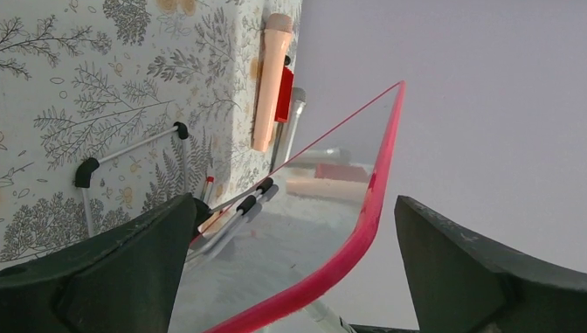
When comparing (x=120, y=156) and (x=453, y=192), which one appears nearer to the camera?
(x=120, y=156)

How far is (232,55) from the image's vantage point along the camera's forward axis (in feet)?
1.757

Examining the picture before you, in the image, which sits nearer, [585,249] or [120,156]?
[120,156]

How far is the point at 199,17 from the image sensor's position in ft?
1.423

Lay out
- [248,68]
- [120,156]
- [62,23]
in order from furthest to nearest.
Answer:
[248,68] > [120,156] > [62,23]

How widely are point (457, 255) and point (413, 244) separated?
0.113 ft

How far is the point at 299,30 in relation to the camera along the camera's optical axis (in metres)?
0.840

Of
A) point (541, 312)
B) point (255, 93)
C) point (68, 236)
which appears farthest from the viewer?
point (255, 93)

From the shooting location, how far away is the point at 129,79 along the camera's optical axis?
340 mm

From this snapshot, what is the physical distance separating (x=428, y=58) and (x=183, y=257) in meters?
0.791

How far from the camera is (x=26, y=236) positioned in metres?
0.266

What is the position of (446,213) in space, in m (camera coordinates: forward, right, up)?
(0.849, 0.348, -0.107)

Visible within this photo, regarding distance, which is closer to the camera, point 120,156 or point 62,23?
point 62,23

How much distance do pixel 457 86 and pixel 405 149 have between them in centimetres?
17.2

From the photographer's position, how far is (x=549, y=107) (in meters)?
0.758

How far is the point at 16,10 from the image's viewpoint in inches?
9.07

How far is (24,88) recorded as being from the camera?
0.245 m

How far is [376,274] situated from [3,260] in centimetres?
80.3

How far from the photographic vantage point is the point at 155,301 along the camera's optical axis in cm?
11.2

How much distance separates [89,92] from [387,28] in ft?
2.242

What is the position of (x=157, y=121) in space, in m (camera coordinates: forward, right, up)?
(0.392, -0.142, 0.048)

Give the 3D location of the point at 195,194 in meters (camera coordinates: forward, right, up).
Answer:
(0.499, -0.129, -0.037)

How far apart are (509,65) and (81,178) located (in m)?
0.804
